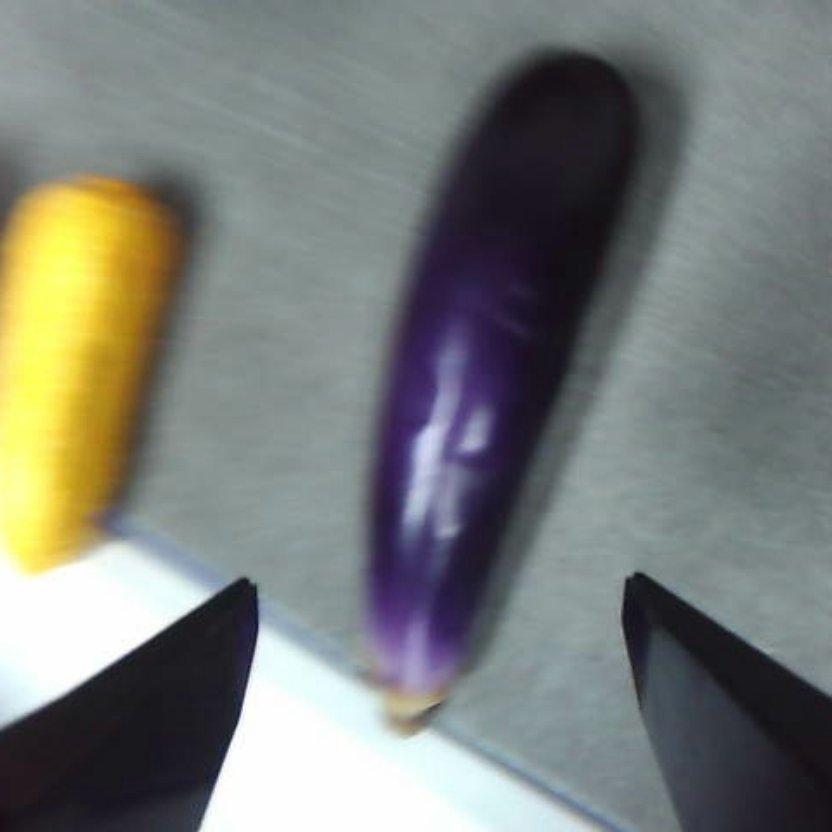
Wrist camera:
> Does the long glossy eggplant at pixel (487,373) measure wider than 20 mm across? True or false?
True
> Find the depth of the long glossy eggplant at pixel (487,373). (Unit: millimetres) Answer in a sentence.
Along the camera's viewing axis, the long glossy eggplant at pixel (487,373) is 199 mm out.
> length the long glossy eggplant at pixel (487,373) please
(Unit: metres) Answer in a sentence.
The longest side of the long glossy eggplant at pixel (487,373) is approximately 0.173 m.
